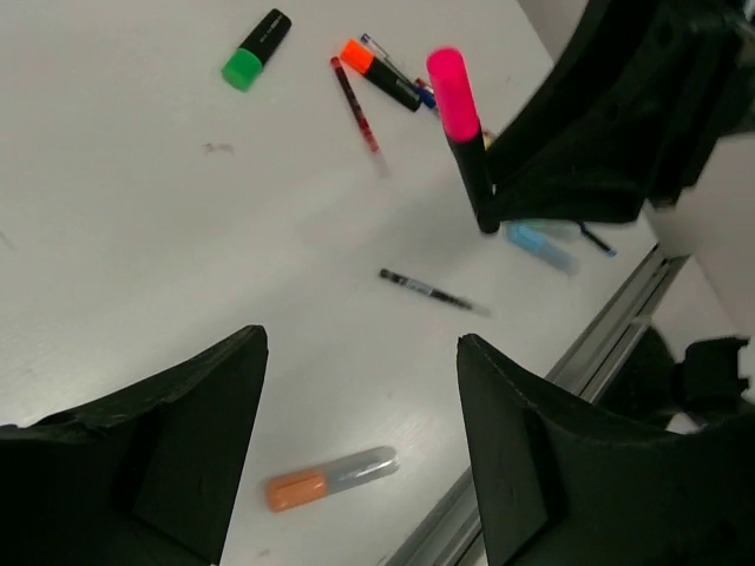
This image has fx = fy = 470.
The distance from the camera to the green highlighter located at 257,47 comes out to forty-four centimetres.
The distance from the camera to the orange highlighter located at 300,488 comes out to thirty-six centimetres.
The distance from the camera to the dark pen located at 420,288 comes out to forty-eight centimetres.
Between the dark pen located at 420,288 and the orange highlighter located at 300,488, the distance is twenty-two centimetres.
